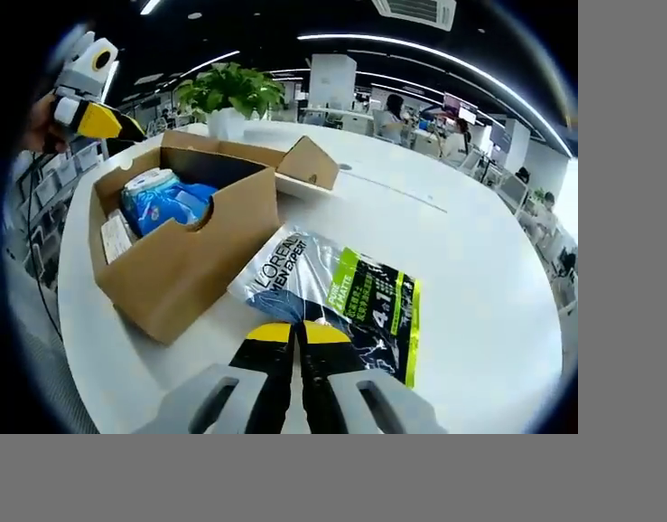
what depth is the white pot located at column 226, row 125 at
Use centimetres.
Somewhere near 54.9 cm.
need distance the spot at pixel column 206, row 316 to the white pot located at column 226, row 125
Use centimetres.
~62.5 cm
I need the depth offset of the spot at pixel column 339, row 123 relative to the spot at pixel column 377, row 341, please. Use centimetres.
Around 280.9 cm deeper.
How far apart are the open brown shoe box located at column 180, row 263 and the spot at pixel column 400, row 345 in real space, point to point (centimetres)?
16.5 cm
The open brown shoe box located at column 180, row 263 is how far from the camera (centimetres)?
The depth is 10.3 cm.
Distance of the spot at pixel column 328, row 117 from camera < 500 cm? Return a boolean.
true
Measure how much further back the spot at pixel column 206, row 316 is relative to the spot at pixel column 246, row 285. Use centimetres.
Roughly 2.1 cm.
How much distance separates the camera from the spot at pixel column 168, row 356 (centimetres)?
Estimated at 10.2 cm.
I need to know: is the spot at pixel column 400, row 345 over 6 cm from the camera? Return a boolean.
true
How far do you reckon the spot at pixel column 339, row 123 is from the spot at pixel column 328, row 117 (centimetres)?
I'd say 24.0 cm.
